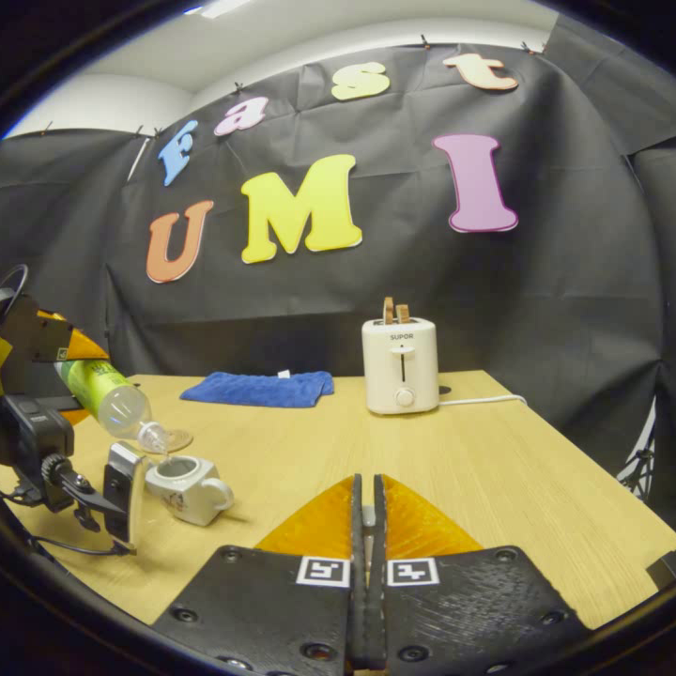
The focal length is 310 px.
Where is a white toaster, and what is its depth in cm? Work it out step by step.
Location: (396, 344)
Edge pixels: (364, 368), (437, 363)
Apparent span = sqrt((437 - 364)^2 + (368 - 363)^2) = 73 px
True span ≈ 12.2 cm
Depth = focal length * true span / apparent span = 310 * 12.2 / 73 = 51.8 cm
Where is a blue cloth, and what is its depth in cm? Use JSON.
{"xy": [246, 391], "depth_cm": 65.3}
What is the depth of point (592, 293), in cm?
58.9
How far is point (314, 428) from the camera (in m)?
0.485
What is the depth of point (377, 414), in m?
0.541
